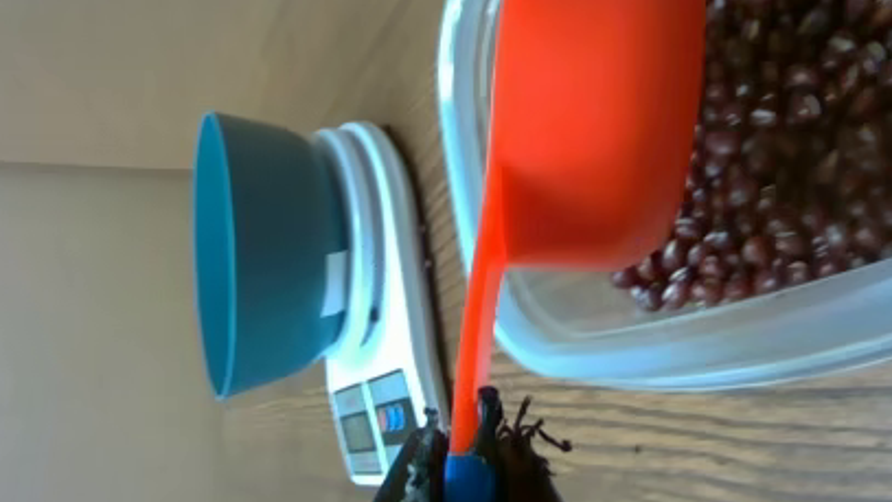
In gripper-forward terms, how far away is the red-orange scoop @ <599, 38> from the tips, in millimeters? Return JSON.
=> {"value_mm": 28}
What is the depth gap between the gripper fingertips and the small white scale @ <386, 382>, along the approach direction only, in millimeters? Return JSON.
=> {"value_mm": 248}
Does reaching the small white scale @ <386, 382> mean moving the hand left or right? Return JSON.
=> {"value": "left"}
Relative to the gripper, is the red-orange scoop @ <599, 38> on the left? Return JSON.
=> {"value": false}
Find the gripper-frame vertical offset from the pointing axis to the red-orange scoop @ <599, 38>. Report lengths in millimeters. Return JSON. Positive means down.
=> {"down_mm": -51}
